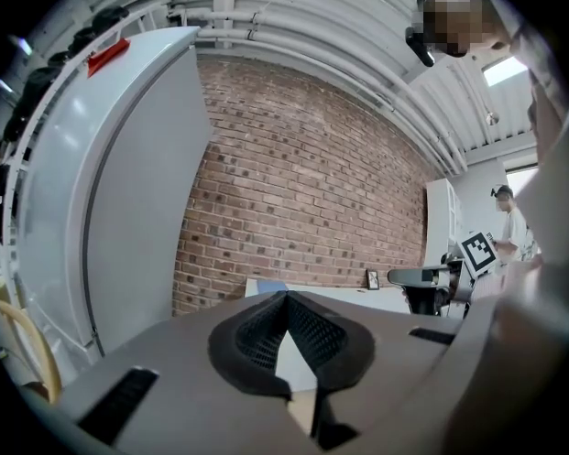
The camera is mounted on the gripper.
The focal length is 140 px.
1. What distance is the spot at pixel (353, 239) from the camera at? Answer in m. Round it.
0.91m
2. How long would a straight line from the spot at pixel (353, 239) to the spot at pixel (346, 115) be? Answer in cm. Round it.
107cm
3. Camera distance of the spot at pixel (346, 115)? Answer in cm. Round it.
96cm
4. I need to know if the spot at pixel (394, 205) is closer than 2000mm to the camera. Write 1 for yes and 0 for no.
1
